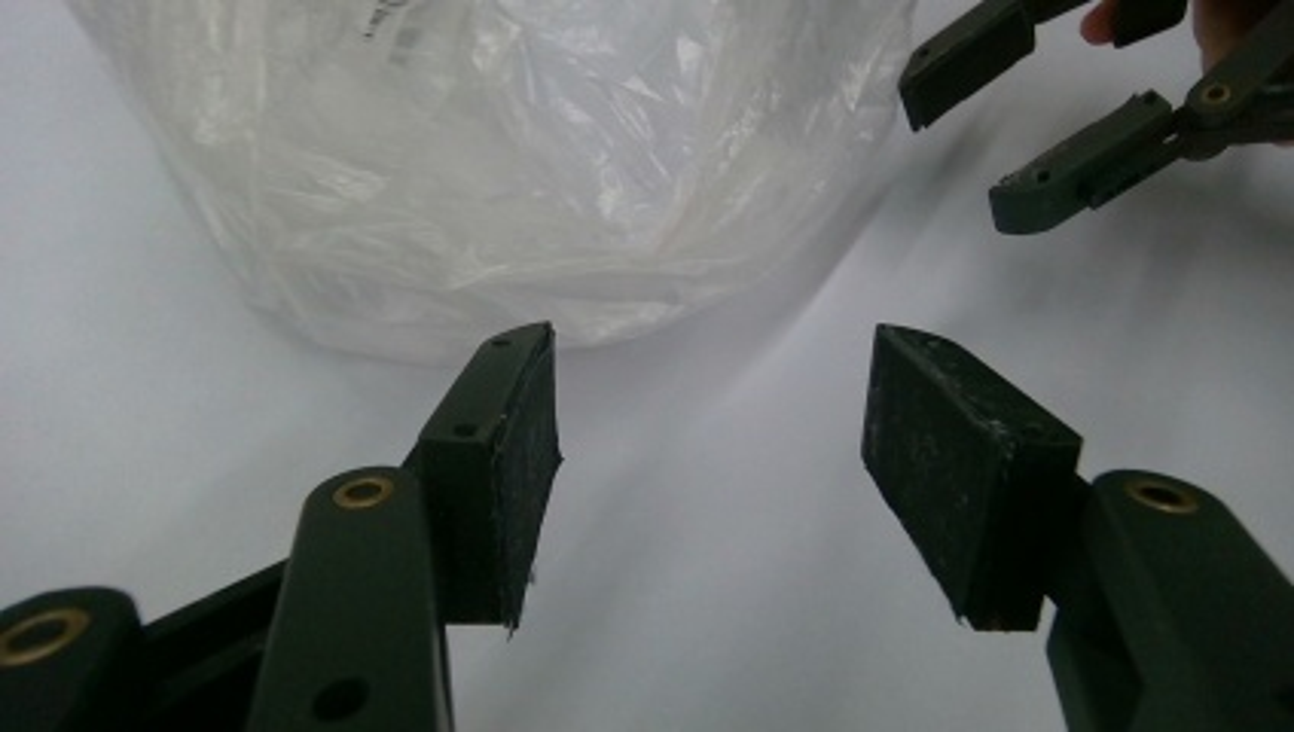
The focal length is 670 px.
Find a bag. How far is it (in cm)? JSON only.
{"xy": [505, 157], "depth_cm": 20.0}
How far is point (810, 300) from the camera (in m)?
0.201
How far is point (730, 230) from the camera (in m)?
0.204
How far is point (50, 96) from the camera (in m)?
0.187
